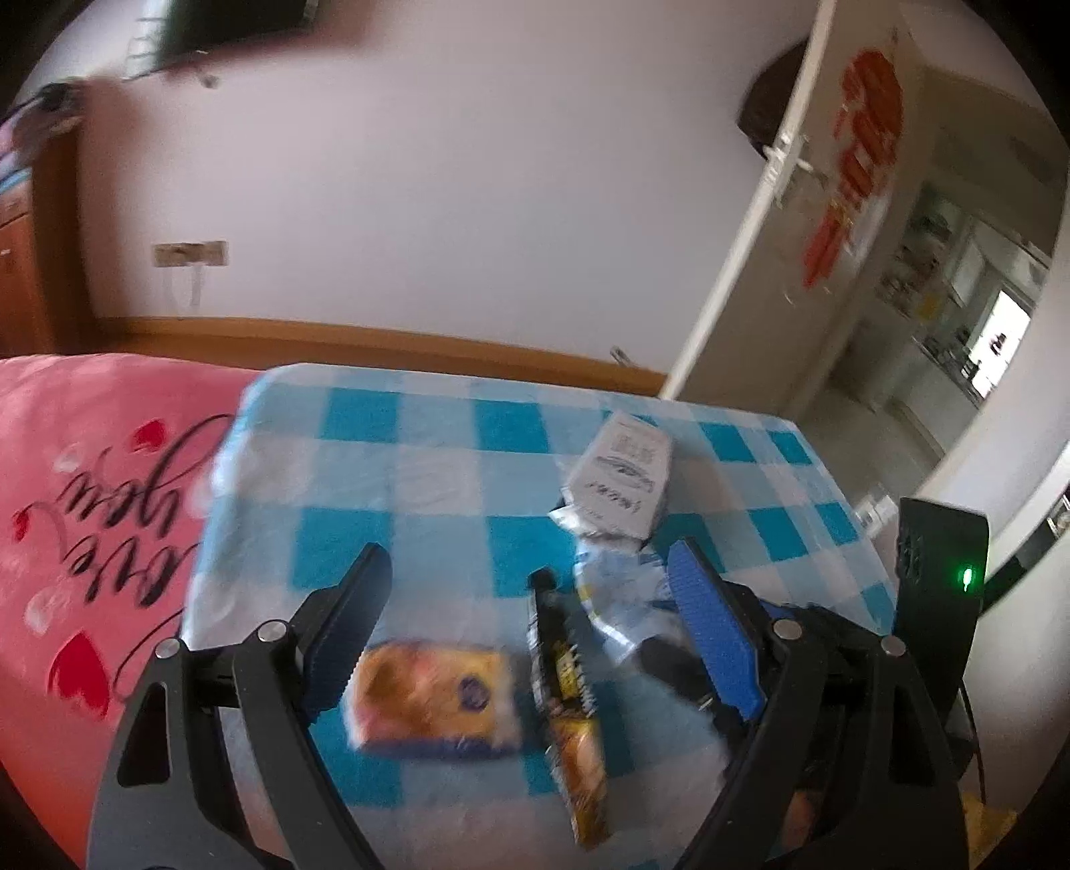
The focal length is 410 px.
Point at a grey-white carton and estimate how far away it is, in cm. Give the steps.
Pixel: (619, 478)
Edges: (576, 462), (664, 505)
Size in pixels = sqrt((664 - 576)^2 + (505 - 462)^2) = 98 px
Real size: about 5.8 cm
Distance from the camera = focal length * real size / size in pixels = 410 * 5.8 / 98 = 24.3 cm
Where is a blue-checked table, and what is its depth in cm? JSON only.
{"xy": [427, 468], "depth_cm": 26.4}
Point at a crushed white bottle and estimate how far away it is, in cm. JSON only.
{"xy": [615, 596], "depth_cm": 20.9}
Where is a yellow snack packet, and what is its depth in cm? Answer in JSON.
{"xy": [431, 702], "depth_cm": 15.2}
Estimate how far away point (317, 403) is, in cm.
27.6
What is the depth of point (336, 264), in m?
1.136
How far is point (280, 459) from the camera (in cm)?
23.2
